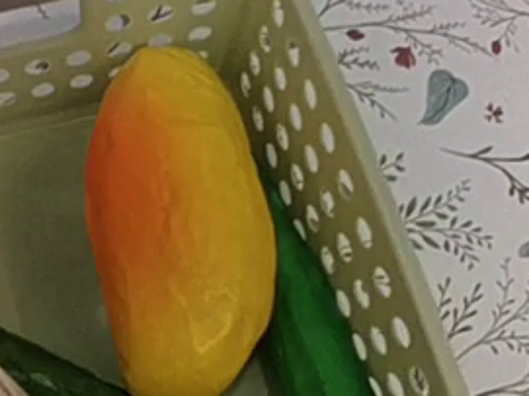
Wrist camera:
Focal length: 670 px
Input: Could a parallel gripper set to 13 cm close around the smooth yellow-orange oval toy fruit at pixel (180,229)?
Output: yes
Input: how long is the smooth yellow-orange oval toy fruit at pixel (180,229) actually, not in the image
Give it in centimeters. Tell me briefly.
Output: around 11.0 cm
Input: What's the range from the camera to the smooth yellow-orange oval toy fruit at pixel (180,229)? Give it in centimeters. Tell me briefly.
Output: The smooth yellow-orange oval toy fruit at pixel (180,229) sits about 18.3 cm away.
